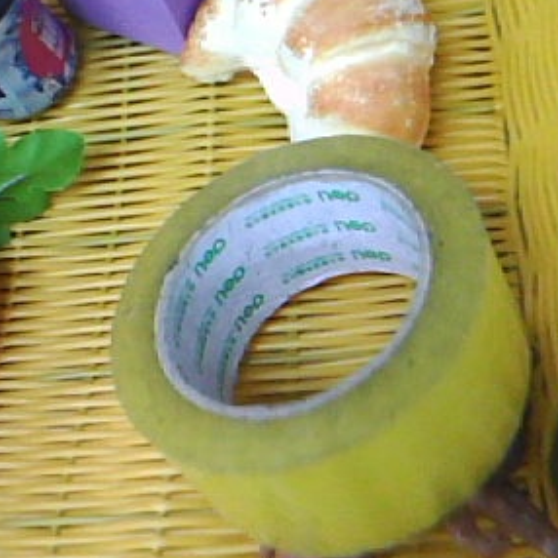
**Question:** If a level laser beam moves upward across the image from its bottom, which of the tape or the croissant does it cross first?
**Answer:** the tape

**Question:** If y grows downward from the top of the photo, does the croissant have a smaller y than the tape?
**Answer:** yes

